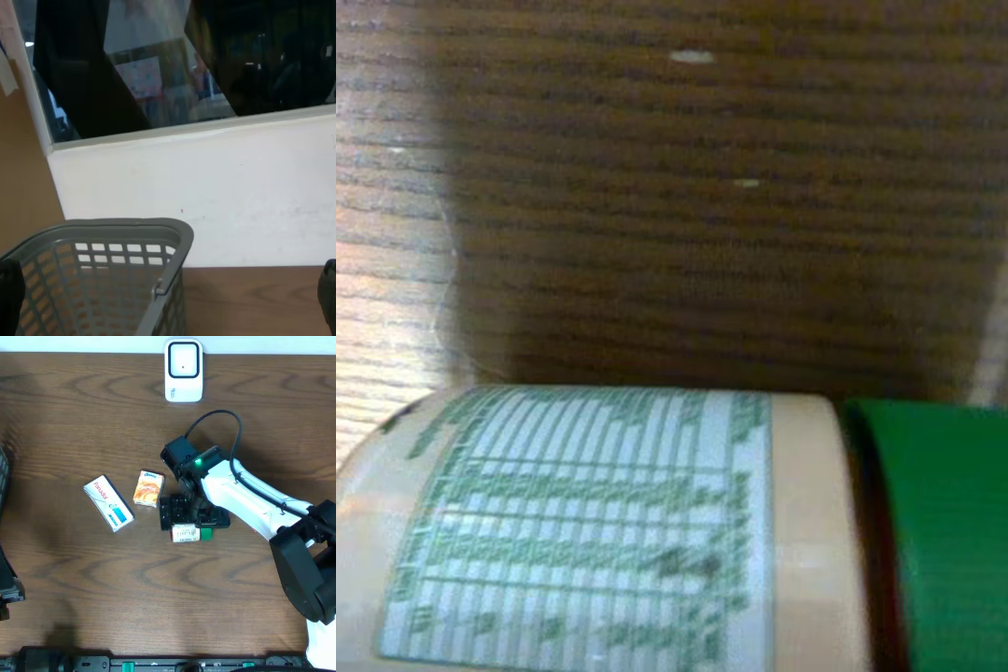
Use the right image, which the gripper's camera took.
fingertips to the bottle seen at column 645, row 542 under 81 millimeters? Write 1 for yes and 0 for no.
1
